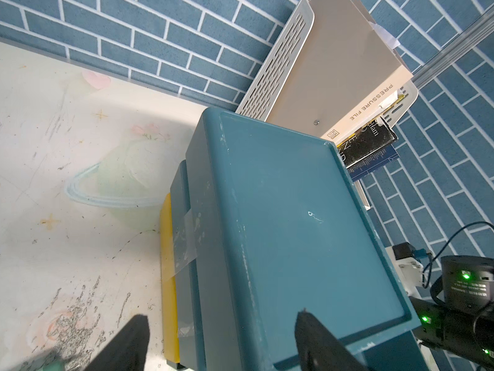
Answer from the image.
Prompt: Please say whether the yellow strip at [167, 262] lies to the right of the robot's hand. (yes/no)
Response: no

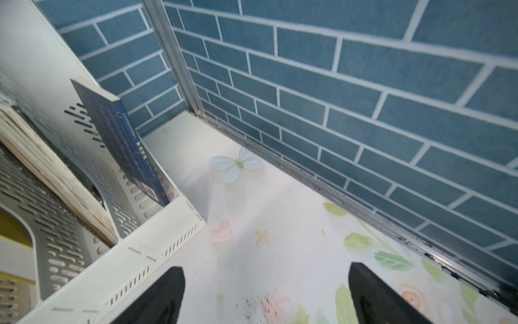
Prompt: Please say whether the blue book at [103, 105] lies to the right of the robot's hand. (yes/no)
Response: no

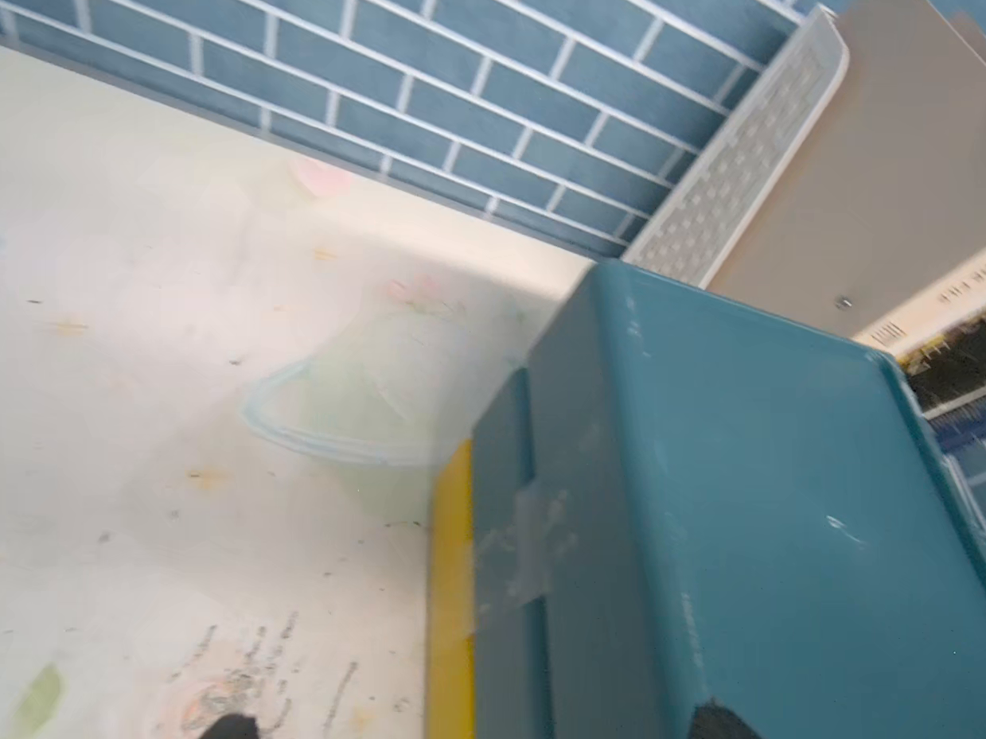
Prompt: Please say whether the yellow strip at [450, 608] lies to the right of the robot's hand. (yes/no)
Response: no

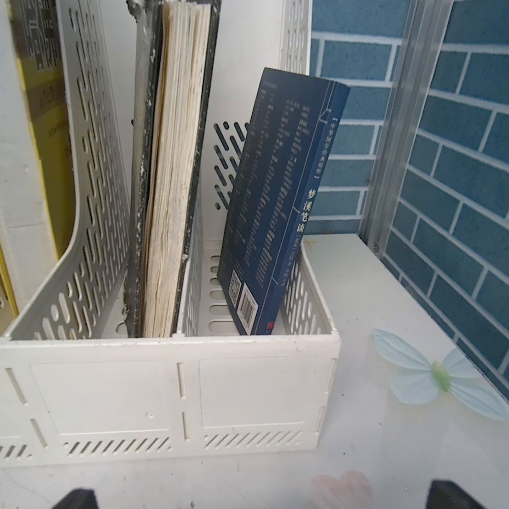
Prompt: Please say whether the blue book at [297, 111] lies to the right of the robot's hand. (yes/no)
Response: yes

